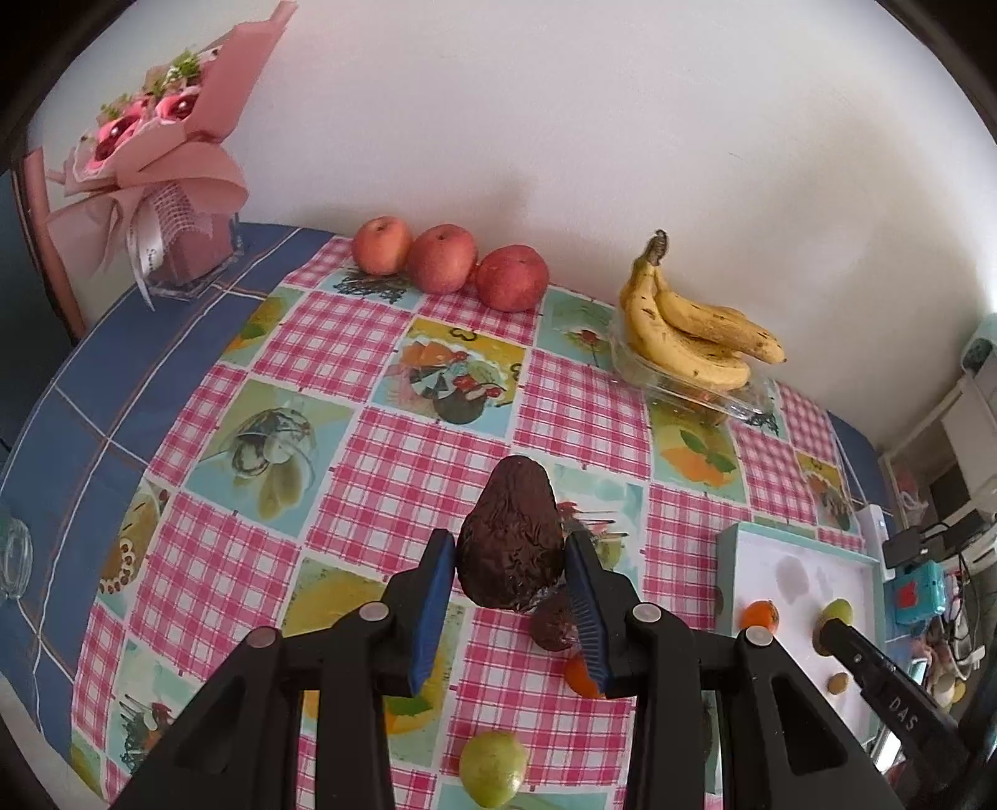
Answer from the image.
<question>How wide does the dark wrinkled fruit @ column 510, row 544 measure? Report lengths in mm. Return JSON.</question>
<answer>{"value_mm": 33}</answer>
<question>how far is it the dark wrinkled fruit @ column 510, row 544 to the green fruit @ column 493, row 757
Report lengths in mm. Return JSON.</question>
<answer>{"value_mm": 145}</answer>
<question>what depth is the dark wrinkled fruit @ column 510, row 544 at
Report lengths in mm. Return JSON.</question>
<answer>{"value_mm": 111}</answer>
